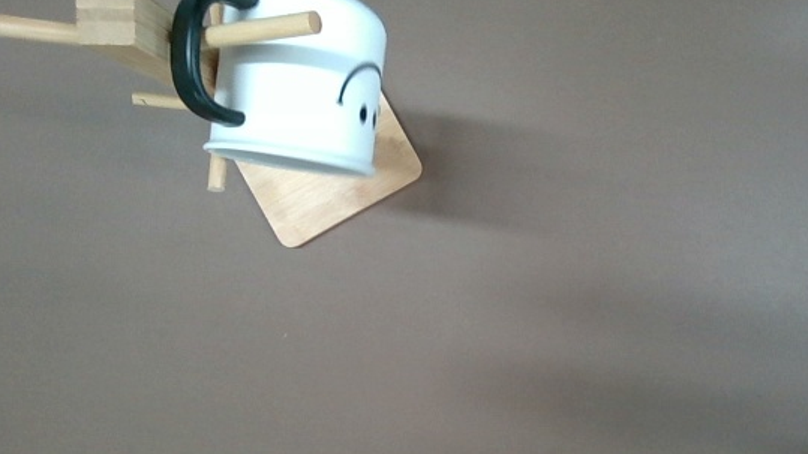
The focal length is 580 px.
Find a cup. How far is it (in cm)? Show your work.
Position in the image: (294, 105)
Opposite edges: (171, 63), (380, 82)
Size in the image = sqrt((380 - 171)**2 + (82 - 63)**2) = 210 px
Real size ~ 10.4 cm
Depth = focal length * real size / size in the image = 580 * 10.4 / 210 = 28.7 cm
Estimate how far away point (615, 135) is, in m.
0.565
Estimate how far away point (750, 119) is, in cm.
55.7
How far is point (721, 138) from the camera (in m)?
0.560
